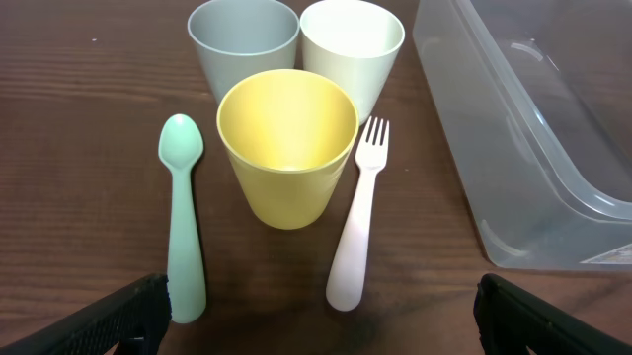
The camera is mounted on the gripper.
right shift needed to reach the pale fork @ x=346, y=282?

Yes.

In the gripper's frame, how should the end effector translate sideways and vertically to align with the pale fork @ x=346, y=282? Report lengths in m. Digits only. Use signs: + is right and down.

[0.018, 0.074]

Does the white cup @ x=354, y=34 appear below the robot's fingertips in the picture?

No.

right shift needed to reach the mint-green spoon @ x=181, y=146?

No.

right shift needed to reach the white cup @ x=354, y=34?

Yes.

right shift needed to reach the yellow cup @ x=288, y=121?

No.

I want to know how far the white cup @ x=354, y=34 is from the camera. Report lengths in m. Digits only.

0.259

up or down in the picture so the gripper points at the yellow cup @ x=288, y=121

up

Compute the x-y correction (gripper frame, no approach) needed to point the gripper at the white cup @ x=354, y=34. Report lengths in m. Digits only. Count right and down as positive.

[0.030, -0.063]

